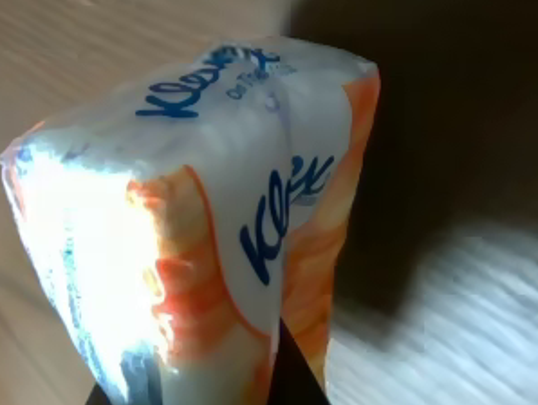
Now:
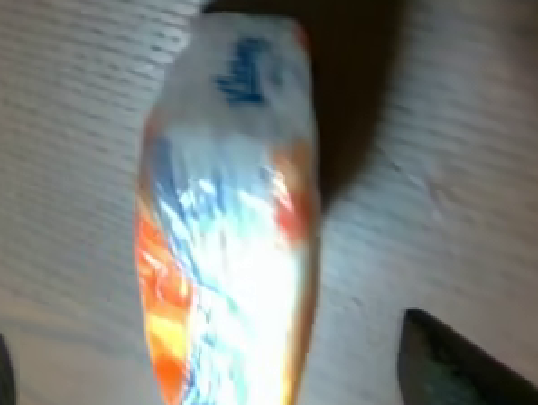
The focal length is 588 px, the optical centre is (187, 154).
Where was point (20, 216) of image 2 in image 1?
hidden
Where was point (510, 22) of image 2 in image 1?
out of view
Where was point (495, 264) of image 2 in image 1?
out of view
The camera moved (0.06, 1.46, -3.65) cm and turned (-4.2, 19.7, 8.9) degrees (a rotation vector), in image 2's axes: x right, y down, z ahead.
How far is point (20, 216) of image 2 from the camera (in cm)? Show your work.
Same point in image 1: hidden, so can't triangulate
Estimated depth ≈ 19.3 cm
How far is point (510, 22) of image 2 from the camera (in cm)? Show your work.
Same point in image 1: out of view, so can't triangulate
Estimated depth ≈ 10.7 cm
